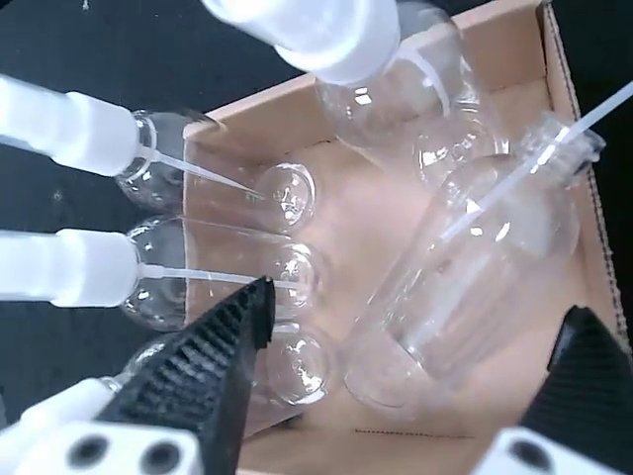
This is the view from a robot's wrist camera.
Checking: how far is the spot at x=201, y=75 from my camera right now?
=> approximately 28.9cm
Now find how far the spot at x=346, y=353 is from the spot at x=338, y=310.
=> approximately 2.1cm
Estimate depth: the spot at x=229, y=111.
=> approximately 20.0cm
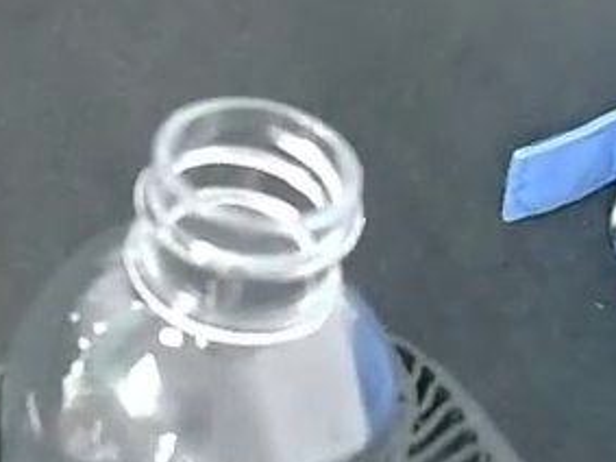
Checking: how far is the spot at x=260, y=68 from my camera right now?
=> approximately 21.6cm
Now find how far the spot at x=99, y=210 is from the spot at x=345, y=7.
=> approximately 7.9cm
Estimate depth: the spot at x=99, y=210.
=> approximately 18.7cm
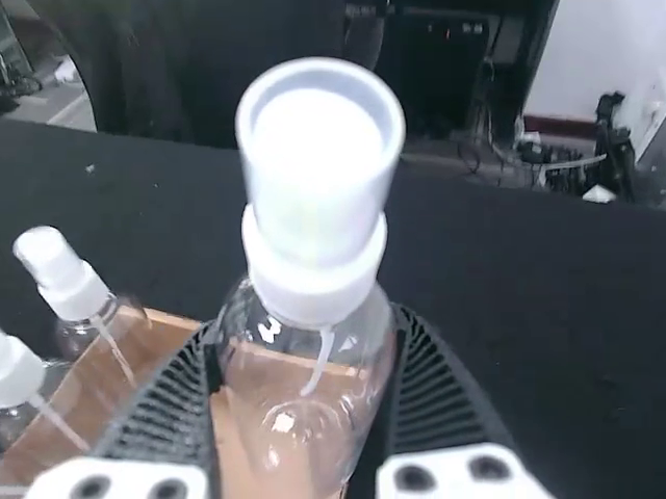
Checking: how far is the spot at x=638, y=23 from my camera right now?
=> approximately 119.1cm
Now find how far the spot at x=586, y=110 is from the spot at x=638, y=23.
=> approximately 27.3cm
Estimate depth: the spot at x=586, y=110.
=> approximately 140.9cm
